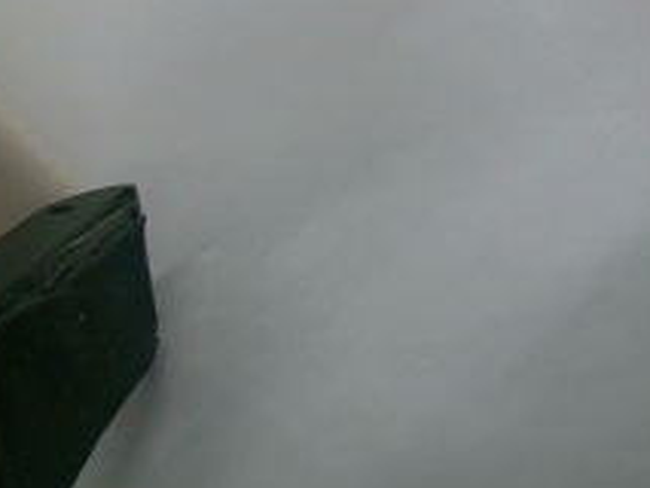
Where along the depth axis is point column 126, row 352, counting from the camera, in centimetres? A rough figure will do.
8
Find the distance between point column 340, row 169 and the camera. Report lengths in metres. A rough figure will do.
0.11
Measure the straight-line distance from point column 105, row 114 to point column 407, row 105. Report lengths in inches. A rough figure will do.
2
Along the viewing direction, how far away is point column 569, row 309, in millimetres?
100
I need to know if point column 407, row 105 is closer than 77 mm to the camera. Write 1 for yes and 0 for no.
0
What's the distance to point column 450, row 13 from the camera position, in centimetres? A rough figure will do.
12
